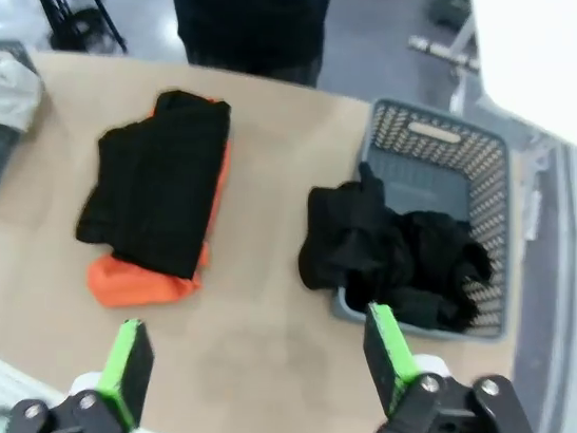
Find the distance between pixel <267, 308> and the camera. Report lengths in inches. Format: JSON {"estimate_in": 20.7}
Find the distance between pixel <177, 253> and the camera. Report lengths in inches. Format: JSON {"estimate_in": 18.1}
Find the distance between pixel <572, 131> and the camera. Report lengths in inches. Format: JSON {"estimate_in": 27.9}
